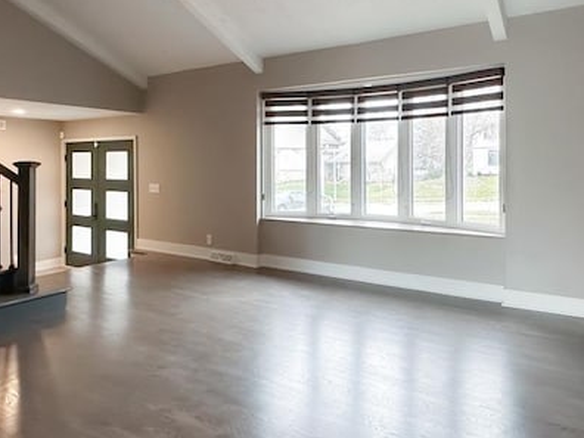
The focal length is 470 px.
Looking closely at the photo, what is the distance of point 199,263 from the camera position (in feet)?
21.3

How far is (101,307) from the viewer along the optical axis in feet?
15.0

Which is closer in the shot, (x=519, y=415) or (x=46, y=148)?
(x=519, y=415)

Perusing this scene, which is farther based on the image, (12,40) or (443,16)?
(12,40)

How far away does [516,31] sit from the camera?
12.7ft

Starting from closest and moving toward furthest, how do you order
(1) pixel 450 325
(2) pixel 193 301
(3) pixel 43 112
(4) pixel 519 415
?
(4) pixel 519 415
(1) pixel 450 325
(2) pixel 193 301
(3) pixel 43 112

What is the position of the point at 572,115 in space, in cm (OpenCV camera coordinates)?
(240, -88, 366)

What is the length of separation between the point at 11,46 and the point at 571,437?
6.61 metres

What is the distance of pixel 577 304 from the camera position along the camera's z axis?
12.4 feet

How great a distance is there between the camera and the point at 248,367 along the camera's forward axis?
3.15 meters

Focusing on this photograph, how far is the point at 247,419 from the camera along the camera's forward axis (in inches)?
99.1

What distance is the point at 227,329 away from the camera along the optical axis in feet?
12.8

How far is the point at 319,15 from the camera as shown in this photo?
4.66 m

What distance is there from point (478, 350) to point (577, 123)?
2099 millimetres

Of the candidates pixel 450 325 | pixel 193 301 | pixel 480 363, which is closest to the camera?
pixel 480 363

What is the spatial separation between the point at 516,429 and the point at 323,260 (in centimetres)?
349

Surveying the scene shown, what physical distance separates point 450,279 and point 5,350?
3681 millimetres

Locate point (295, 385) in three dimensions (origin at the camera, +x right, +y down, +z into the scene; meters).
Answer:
(0.04, 0.97, 2.85)

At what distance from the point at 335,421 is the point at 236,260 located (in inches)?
161

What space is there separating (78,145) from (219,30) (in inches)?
165

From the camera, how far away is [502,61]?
4.01 meters

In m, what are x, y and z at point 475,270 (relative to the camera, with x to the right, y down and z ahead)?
(1.80, 0.51, 4.42)

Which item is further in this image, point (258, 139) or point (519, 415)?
point (258, 139)
